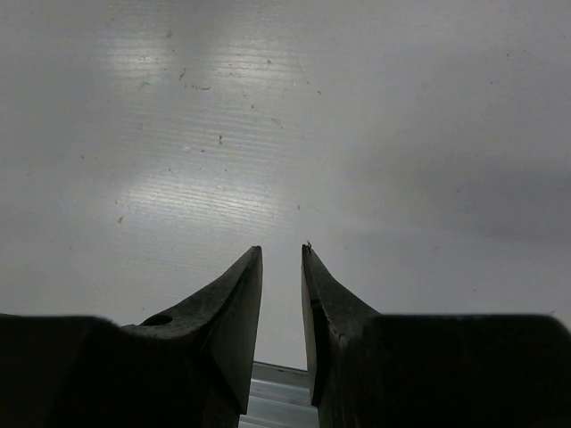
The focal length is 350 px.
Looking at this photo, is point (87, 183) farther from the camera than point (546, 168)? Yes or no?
yes
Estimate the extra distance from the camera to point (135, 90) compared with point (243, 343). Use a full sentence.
The distance from the camera to point (135, 90) minus the distance to point (243, 343) comes out to 147 mm.
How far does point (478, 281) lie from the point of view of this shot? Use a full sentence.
Point (478, 281) lies at roughly 248 mm from the camera.
